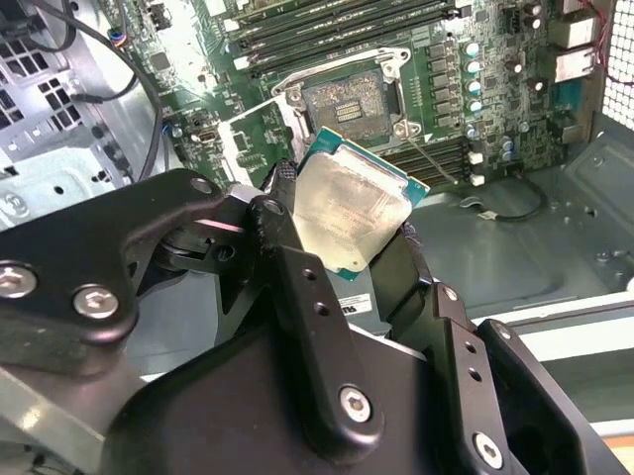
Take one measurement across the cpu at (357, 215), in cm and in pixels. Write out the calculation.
Physical span ≈ 4.2 cm
Edge pixels: (296, 180), (393, 236)
Apparent span = √((393 - 296)² + (236 - 180)²) = 112 px
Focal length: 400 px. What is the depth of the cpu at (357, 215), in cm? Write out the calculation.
Distance = focal length × physical span / apparent span = 400 × 4.2 / 112 = 15.0 cm
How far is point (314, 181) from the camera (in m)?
0.14
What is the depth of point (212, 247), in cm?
10.4
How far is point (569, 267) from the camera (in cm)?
23.9
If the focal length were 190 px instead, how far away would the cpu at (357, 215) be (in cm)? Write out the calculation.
Distance = focal length × physical span / apparent span = 190 × 4.2 / 112 = 7.1 cm
